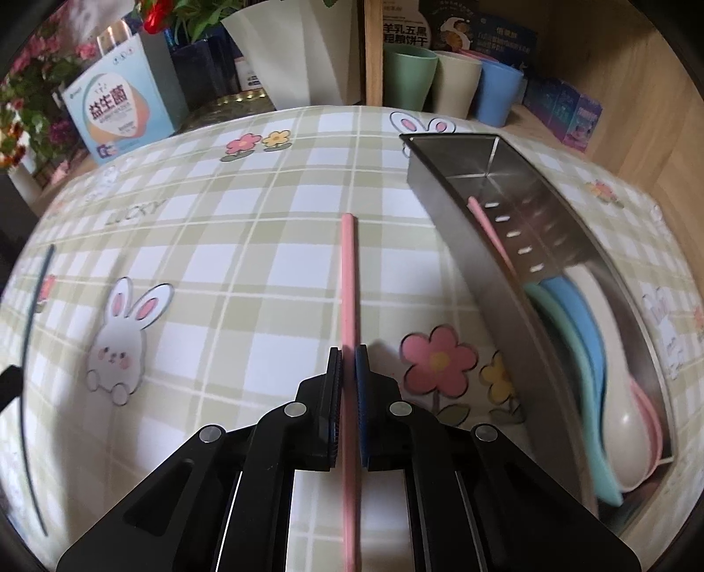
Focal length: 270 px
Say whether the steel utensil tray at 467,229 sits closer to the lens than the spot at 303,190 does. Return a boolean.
True
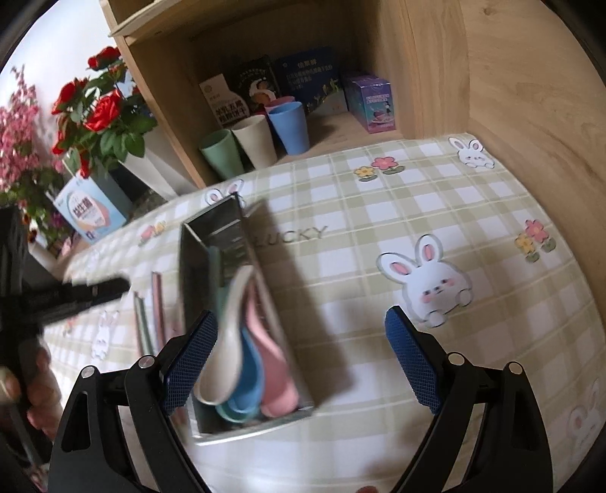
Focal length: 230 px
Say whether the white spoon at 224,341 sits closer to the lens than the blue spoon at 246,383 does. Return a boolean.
False
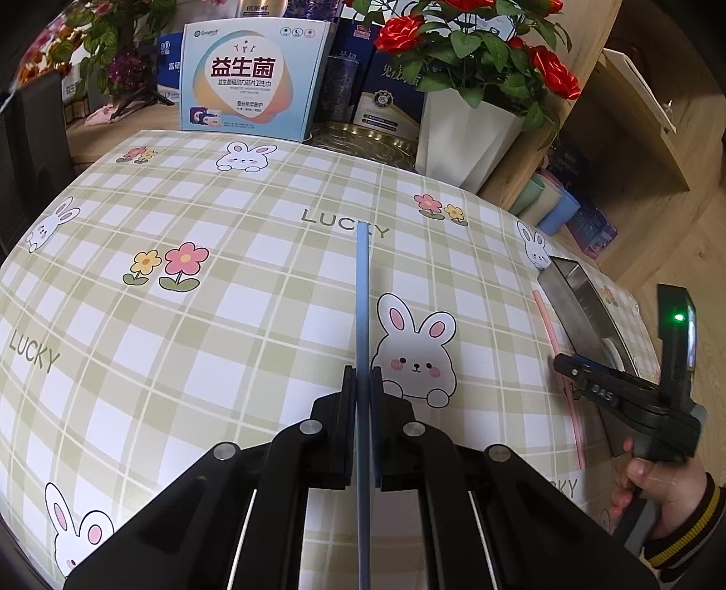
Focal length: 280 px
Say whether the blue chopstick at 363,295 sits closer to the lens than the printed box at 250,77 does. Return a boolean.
True
